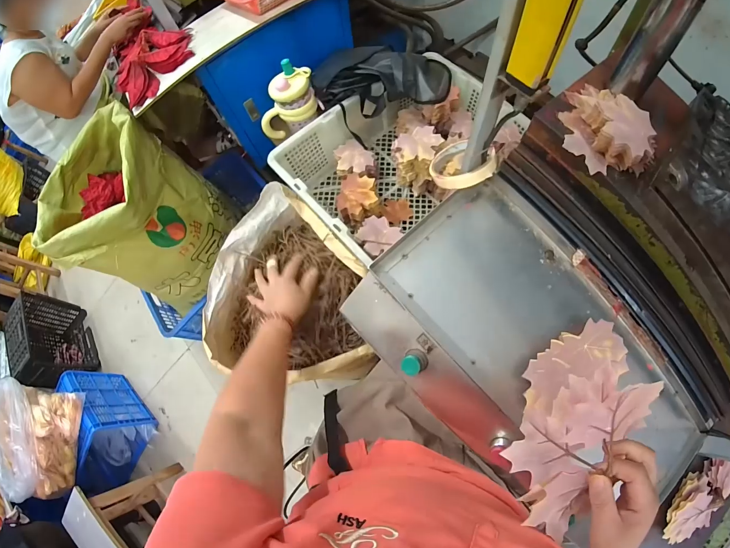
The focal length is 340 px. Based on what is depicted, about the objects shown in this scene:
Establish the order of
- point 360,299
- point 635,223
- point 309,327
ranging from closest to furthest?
point 635,223, point 360,299, point 309,327

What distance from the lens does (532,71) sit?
0.192 m

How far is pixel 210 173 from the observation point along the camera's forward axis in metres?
1.195

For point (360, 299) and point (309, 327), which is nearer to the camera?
point (360, 299)

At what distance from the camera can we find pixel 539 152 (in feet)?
1.092

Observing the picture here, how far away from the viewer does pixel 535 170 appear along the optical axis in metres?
0.343

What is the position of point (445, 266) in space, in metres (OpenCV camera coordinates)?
(0.092, -0.008, 0.380)

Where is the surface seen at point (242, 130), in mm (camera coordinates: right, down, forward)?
(-338, -388, 819)

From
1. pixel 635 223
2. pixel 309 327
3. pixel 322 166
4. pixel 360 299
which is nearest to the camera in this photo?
pixel 635 223

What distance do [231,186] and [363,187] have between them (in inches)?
28.60

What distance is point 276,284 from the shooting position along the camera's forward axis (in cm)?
53.3

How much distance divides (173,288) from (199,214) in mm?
234

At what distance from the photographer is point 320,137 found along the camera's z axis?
2.272 feet

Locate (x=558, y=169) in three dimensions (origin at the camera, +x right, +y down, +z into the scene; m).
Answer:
(0.220, -0.122, 0.329)

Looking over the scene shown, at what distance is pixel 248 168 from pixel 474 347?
94.7 centimetres

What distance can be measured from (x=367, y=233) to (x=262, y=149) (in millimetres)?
445

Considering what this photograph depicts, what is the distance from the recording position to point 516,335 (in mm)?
350

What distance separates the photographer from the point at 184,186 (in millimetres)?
719

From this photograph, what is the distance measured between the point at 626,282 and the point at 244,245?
0.584m

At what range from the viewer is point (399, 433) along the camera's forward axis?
0.392m

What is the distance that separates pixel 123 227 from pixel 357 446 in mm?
579
